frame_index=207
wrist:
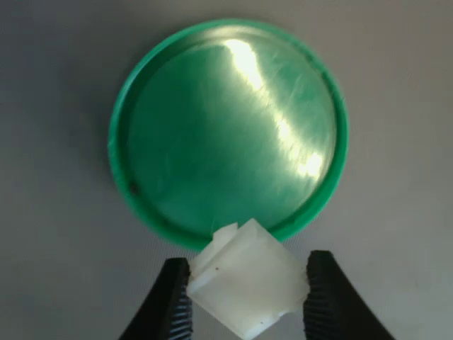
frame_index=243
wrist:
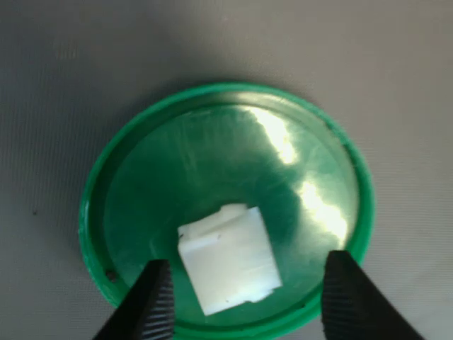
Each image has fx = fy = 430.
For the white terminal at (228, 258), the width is 2.6 cm.
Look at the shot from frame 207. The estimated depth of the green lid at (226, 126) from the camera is 15.9 cm.
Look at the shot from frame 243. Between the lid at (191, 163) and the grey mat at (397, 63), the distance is 6.4 cm.
